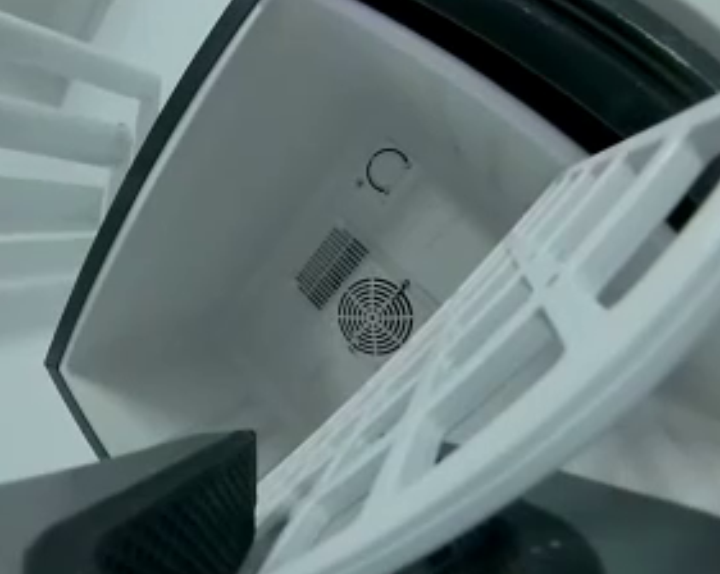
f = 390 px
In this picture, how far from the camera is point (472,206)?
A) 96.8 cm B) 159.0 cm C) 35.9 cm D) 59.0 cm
C)
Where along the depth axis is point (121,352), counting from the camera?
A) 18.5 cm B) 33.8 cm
B)
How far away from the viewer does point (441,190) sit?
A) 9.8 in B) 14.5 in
B)
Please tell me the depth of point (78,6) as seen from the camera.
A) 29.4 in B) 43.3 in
B)
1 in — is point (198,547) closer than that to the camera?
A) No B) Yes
A)
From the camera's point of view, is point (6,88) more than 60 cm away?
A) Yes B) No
A)
